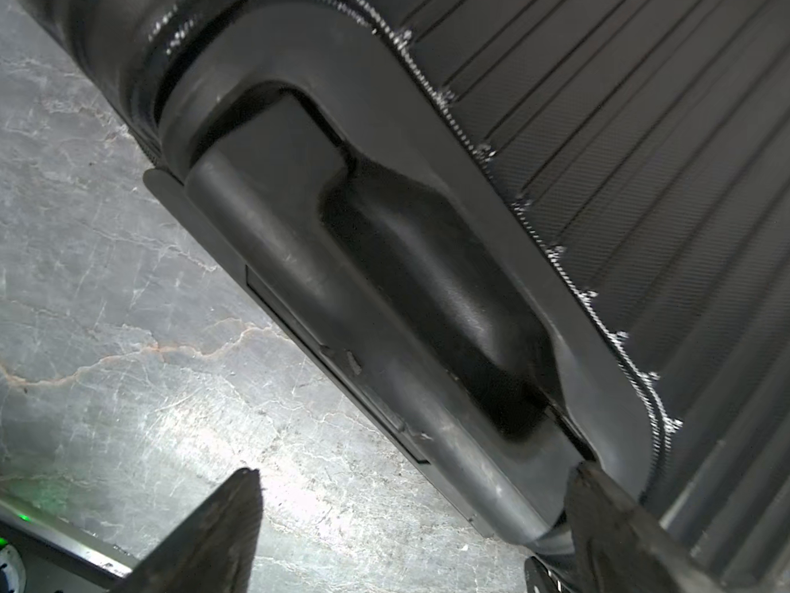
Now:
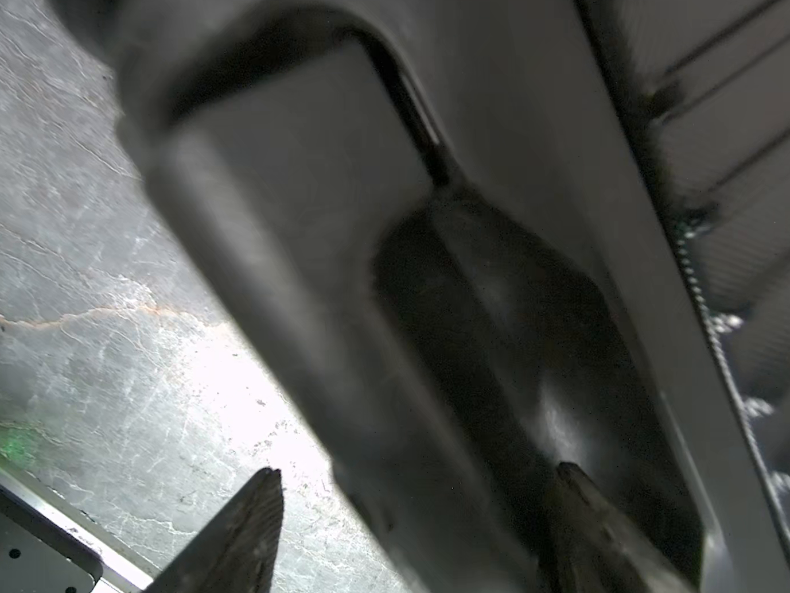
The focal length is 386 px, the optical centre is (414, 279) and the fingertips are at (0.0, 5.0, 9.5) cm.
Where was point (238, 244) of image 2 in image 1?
[243, 207]
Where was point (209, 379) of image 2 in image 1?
[213, 400]
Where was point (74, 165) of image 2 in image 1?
[73, 239]
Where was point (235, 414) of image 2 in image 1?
[241, 427]
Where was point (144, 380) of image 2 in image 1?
[156, 412]
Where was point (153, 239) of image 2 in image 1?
[148, 288]
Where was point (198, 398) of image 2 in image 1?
[206, 419]
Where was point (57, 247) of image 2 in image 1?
[66, 310]
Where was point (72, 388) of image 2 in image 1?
[93, 432]
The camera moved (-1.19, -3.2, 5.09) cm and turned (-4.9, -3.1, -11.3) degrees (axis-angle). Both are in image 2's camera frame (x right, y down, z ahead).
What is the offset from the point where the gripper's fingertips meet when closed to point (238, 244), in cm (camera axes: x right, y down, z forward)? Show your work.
Same point in image 1: (243, 207)
Lens distortion: small
Corrected for the turn = (243, 207) rotated by (4.9, 3.1, 11.3) degrees = (284, 144)
Shift in y = 144 − 244 = -100 px
Pixels from centre = 144 − 279 = -135 px
Depth = (focal length × move down − pixels from centre × move ahead) ÷ shift = (386 × (-3.2) − (-135) × 5.09) ÷ (-100) = (-1235.2 − (-687.15)) ÷ (-100) = -548.05 ÷ (-100) = 5.5 cm
Right of the camera = (x − centre x) × depth ÷ focal length = (238 − 414) × 5.5 ÷ 386 = -2.5 cm
Down from the camera = (y − centre y) × depth ÷ focal length = (244 − 279) × 5.5 ÷ 386 = -0.5 cm
From the fingertips = (right, down, depth) − fingertips = (-2.5, -0.5, 5.5) − (0.0, 5.0, 9.5) = (-2.5, -5.5, -4.0) cm
If I closed now, would that point be between the fingertips? no
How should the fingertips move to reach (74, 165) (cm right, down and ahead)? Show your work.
Same point in image 1: (73, 239)
Lens distortion: small
Corrected for the turn = (73, 239) rotated by (4.9, 3.1, 11.3) degrees = (119, 145)
Shift in x = 119 − 74 = 45 px
Pixels from centre = 119 − 414 = -295 px
Depth = (focal length × move right − pixels from centre × move ahead) ÷ shift = (386 × (-1.19) − (-295) × 5.09) ÷ 45 = (-459.34 − (-1501.55)) ÷ 45 = 1042.21 ÷ 45 = 23.2 cm
Right of the camera ≈ -20.5 cm
Down from the camera ≈ -6.4 cm
From the fingertips = (right, down, depth) − fingertips = (-20.5, -6.4, 23.2) − (0.0, 5.0, 9.5) = (-20.5, -11.4, 13.7) cm
If I closed now, would that point be between the fingertips? no
